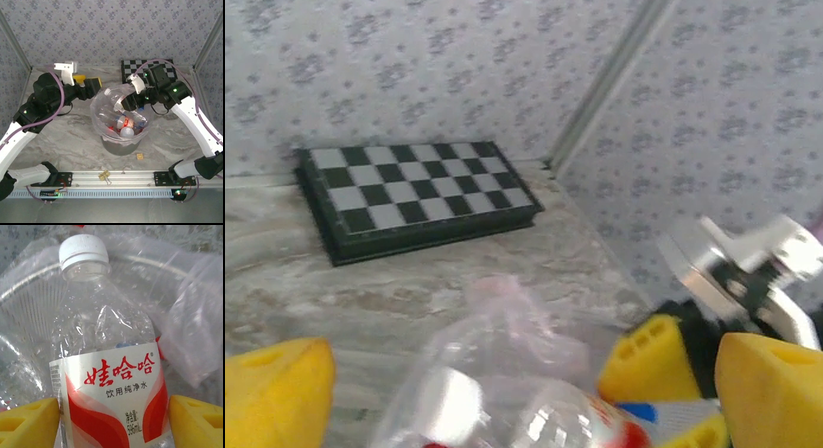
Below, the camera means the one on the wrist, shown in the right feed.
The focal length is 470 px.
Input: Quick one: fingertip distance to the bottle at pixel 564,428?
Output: about 16.3 cm
